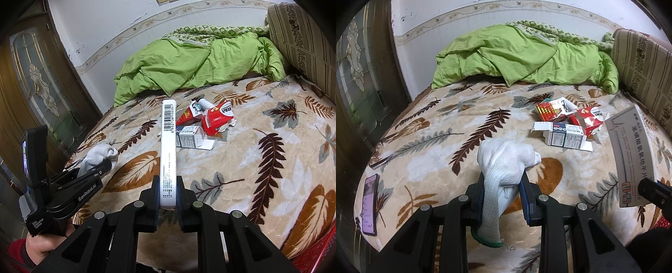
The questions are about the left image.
the medicine box at x=168, y=147 to the glove at x=101, y=156 straight line - 5.8 inches
the blanket at x=262, y=168-the medicine box at x=168, y=147 closer to camera - the medicine box
distance between the blanket at x=262, y=168 and the spot at pixel x=213, y=100 - 12.8 inches
